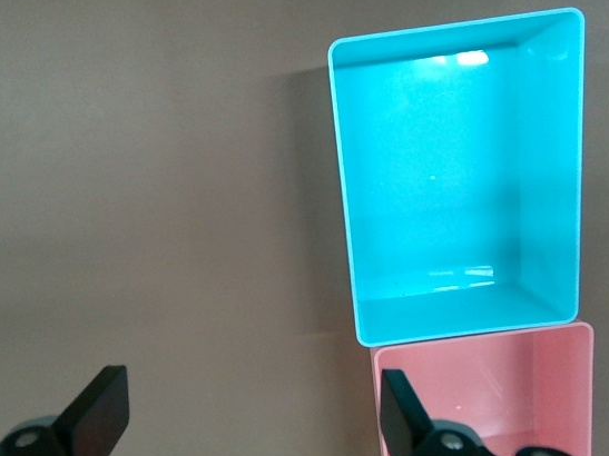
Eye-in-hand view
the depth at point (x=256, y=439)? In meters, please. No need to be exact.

That's 0.61 meters.

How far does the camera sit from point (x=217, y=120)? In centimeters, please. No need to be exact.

It's 51 centimeters away.

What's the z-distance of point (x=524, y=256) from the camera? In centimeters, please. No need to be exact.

Looks like 55 centimeters.

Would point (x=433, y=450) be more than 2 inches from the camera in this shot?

Yes.

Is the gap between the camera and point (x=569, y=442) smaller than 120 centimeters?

Yes.

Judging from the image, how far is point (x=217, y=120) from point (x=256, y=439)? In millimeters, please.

~440 millimeters

